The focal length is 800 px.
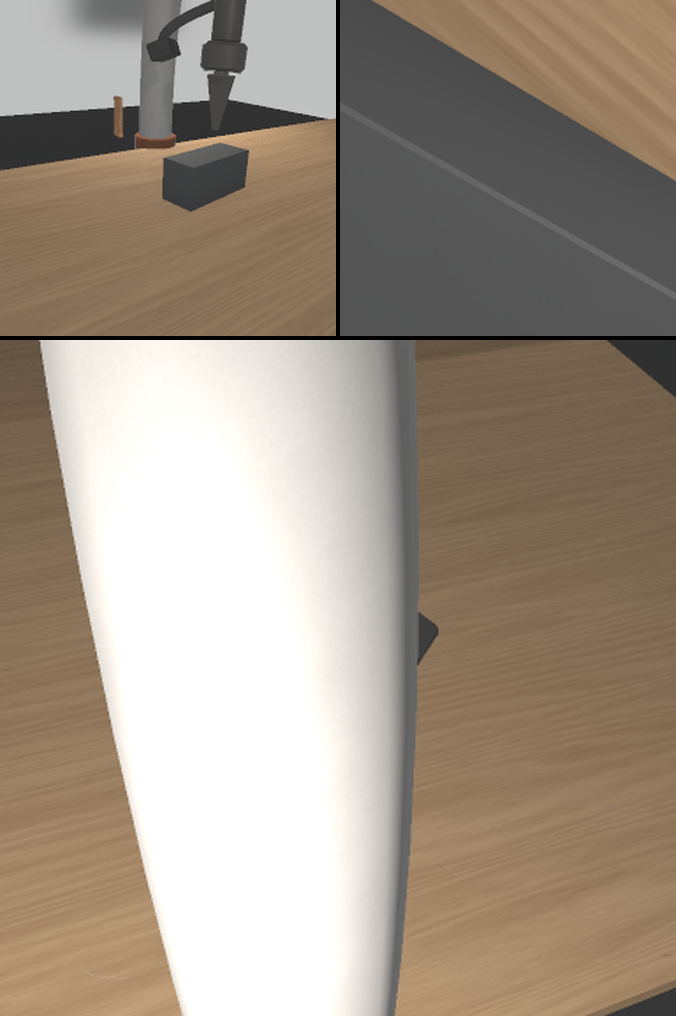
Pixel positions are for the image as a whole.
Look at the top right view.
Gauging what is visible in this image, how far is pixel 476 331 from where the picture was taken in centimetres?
14.4

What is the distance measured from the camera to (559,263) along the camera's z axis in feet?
0.449

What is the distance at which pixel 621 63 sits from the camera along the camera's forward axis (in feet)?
0.604

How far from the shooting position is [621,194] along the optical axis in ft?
0.540

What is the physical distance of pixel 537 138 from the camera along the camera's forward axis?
16.6 cm

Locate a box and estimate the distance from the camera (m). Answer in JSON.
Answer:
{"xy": [376, 207], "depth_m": 0.137}
